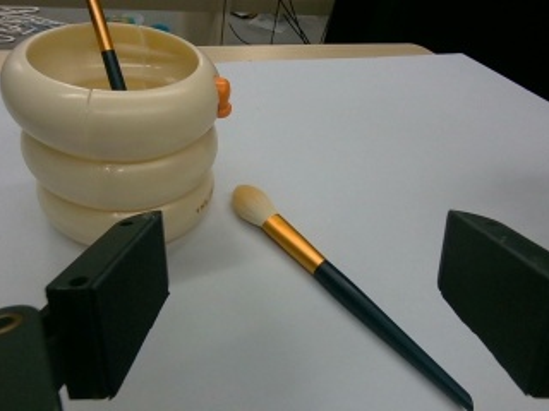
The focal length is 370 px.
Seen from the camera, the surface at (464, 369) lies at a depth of 0.204 m.
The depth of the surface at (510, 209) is 0.323 m.
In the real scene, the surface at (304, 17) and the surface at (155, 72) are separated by 1.820 m, point to point.
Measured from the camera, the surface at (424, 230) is 0.284 m away.
